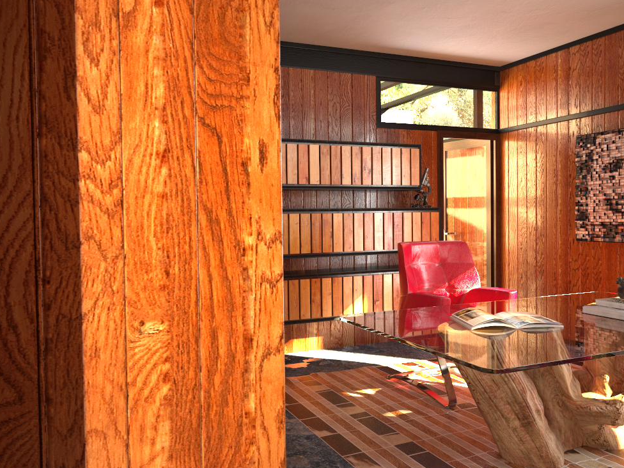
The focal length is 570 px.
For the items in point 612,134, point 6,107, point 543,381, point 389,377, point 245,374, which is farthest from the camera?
point 612,134

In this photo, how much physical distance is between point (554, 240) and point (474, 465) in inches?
117

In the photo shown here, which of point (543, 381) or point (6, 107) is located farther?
point (543, 381)

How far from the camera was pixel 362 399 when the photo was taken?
354 cm

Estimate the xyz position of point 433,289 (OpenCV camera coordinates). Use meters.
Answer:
(0.85, 0.39, 3.99)

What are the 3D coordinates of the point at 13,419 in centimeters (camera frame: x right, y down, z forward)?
(-44, 28, 84)

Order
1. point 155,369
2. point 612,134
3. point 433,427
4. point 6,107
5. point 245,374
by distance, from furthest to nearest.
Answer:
point 612,134, point 433,427, point 245,374, point 155,369, point 6,107

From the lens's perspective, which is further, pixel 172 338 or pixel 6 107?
pixel 172 338

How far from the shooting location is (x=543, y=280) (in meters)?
5.14

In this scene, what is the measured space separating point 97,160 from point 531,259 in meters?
4.99

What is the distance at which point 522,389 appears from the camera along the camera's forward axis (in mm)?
2440

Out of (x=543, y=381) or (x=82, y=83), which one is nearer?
(x=82, y=83)

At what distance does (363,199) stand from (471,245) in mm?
1547

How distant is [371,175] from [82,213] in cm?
393

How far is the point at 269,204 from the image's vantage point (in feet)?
3.28

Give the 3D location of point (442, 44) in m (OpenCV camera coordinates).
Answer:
(1.10, -1.60, 4.78)

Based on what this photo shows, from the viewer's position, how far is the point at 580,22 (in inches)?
168

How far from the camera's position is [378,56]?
16.4 ft

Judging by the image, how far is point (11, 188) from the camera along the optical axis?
2.74ft

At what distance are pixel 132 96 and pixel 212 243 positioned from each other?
27cm

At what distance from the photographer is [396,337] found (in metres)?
2.38

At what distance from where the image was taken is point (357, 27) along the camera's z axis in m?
4.33

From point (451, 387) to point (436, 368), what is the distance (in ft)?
2.58
